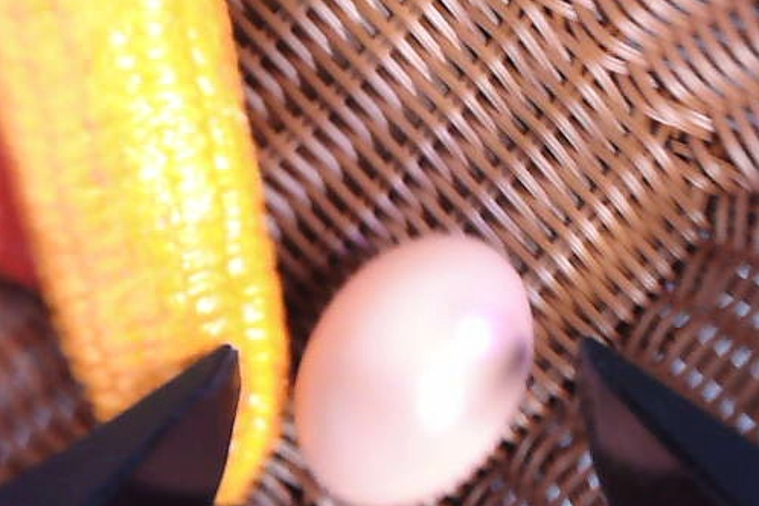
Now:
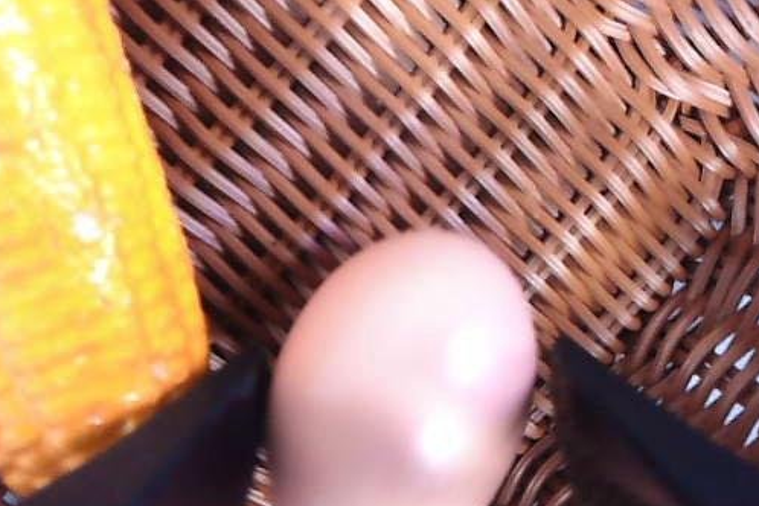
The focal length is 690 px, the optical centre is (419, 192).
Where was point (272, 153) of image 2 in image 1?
[326, 156]
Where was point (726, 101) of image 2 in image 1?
[709, 127]
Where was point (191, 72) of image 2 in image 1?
[266, 87]
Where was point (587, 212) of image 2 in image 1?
[591, 219]
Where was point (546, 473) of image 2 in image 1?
[550, 447]
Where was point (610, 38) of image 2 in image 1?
[611, 72]
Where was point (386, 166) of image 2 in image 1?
[421, 171]
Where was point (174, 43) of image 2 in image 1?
[255, 63]
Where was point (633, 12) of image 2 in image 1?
[629, 51]
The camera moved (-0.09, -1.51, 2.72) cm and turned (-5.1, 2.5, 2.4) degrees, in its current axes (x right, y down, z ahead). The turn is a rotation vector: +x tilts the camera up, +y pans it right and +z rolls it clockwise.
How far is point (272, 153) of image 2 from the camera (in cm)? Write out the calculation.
In image 1: (326, 156)
Lens distortion: small
With the camera's turn undone = (326, 156) rotated by (5.1, -2.5, -2.4) degrees = (291, 98)
Parallax in y = 98 - 153 = -55 px
Pixels from centre = 98 - 192 = -94 px
Depth = (focal length × move down - pixels from centre × move ahead) / parallax = (690 × (-1.51) - (-94) × 2.72) / (-55) = (-1041.9 - (-255.68)) / (-55) = -786.22 / (-55) = 14.3 cm
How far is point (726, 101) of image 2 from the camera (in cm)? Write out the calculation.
In image 1: (709, 127)
Lens distortion: small
With the camera's turn undone = (709, 127) rotated by (5.1, -2.5, -2.4) degrees = (673, 55)
Parallax in x = 673 - 726 = -53 px
Pixels from centre = 673 - 419 = 254 px
Depth = (focal length × move right - pixels from centre × move ahead) / parallax = (690 × (-0.09) - 254 × 2.72) / (-53) = (-62.1 - 690.88) / (-53) = -752.98 / (-53) = 14.2 cm
